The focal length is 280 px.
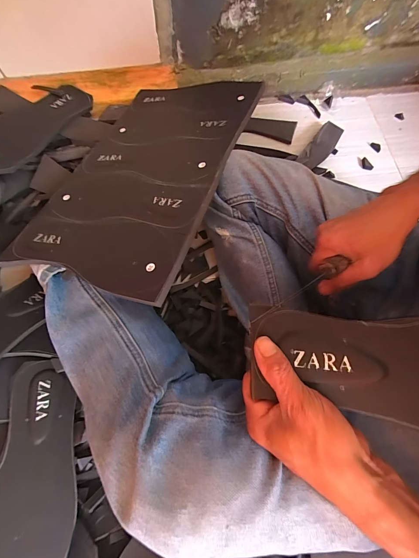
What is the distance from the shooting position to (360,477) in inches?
7.51

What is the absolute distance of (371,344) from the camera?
226mm

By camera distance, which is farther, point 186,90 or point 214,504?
point 186,90

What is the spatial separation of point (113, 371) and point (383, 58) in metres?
0.835

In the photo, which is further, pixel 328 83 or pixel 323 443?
pixel 328 83

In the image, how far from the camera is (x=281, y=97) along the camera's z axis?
2.017 ft

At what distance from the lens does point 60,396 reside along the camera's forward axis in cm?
37.2

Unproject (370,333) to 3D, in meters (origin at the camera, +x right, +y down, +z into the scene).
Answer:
(0.129, 0.043, 0.228)

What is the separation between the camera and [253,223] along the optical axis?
39.9 cm

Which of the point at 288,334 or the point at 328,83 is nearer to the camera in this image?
the point at 288,334

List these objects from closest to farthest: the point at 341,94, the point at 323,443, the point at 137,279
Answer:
the point at 323,443
the point at 137,279
the point at 341,94

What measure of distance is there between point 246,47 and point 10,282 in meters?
0.631

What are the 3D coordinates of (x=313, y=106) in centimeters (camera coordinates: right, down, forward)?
(22.8, -38.1, 60.7)

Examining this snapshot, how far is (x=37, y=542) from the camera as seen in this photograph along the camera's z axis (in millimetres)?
300

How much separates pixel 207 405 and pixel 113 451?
8.5 cm

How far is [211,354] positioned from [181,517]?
0.751 ft

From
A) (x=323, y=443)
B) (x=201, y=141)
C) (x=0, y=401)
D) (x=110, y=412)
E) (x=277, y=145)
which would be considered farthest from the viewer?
(x=277, y=145)

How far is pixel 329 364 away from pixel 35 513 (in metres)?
0.341

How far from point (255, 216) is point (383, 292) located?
189 mm

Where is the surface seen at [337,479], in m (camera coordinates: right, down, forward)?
(0.084, 0.131, 0.190)

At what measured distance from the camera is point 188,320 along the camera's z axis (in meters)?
0.447

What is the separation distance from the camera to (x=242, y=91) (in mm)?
469

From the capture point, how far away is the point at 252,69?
23.19 inches
